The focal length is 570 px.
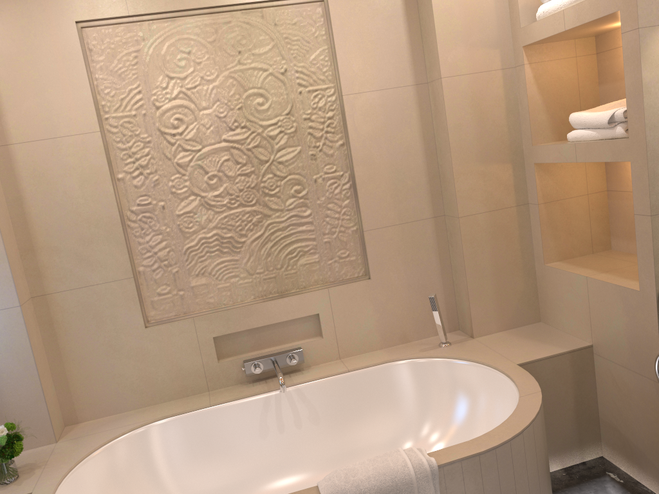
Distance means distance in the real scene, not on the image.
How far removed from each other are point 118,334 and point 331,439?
105cm

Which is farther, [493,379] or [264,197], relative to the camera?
[264,197]

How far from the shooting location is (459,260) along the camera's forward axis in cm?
276

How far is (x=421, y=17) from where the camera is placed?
8.66ft

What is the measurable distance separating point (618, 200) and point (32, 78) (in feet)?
8.65

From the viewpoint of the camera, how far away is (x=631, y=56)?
6.43 ft

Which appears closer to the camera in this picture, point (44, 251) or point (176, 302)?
point (44, 251)

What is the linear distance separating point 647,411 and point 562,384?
339mm

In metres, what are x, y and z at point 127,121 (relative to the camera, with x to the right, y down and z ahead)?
(-0.87, -0.54, 2.45)

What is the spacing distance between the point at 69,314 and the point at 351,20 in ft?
5.91

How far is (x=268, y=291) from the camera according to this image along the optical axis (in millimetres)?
2691

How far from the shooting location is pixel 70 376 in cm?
251

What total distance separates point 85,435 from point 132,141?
49.8 inches

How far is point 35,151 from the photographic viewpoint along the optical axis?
92.9 inches

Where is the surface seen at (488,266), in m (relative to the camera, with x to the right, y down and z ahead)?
(0.76, 0.09, 2.74)

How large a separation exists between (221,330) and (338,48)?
1396mm

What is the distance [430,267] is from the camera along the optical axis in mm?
2837

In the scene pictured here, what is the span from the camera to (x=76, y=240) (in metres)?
2.44

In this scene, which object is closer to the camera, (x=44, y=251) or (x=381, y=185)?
(x=44, y=251)

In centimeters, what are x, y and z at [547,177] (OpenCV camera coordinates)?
(102, -32, 267)

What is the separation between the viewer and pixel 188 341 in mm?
2608
